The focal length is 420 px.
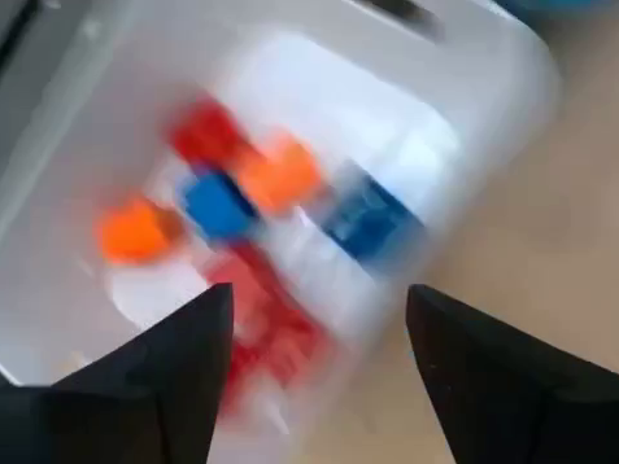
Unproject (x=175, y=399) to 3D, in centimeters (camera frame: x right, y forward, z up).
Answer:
(-2.1, 6.5, -2.7)

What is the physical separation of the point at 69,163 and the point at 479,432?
16.9 cm

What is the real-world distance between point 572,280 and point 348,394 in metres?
0.116

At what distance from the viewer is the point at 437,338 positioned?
91mm

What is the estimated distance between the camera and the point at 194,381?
0.073 meters

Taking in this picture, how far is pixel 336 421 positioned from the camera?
208mm

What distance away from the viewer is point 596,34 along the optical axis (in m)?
0.199

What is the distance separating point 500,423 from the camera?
7.1 cm

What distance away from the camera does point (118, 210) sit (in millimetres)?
204

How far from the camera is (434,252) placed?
20.5 cm

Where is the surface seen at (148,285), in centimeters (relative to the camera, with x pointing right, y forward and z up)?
(-8.7, 22.1, -2.9)

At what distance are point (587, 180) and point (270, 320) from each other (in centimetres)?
15.8

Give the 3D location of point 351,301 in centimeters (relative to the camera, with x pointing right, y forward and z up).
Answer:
(2.0, 20.7, -3.4)

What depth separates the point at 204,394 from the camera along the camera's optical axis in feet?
0.257

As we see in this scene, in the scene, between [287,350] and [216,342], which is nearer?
[216,342]

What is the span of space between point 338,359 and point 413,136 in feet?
0.377

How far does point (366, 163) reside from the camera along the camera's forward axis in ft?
0.678

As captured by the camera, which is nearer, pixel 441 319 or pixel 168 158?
pixel 441 319

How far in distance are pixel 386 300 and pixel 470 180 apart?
69mm

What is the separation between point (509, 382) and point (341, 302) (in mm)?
142

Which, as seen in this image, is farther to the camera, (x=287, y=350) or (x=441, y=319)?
(x=287, y=350)
